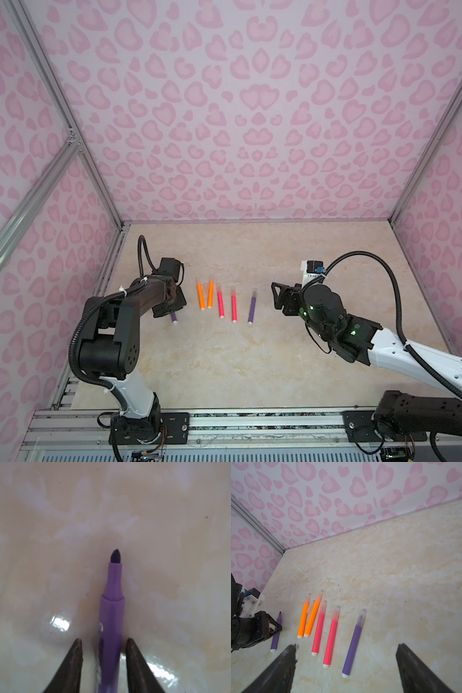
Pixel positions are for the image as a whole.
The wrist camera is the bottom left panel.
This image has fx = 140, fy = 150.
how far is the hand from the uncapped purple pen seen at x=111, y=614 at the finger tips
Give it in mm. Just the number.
29
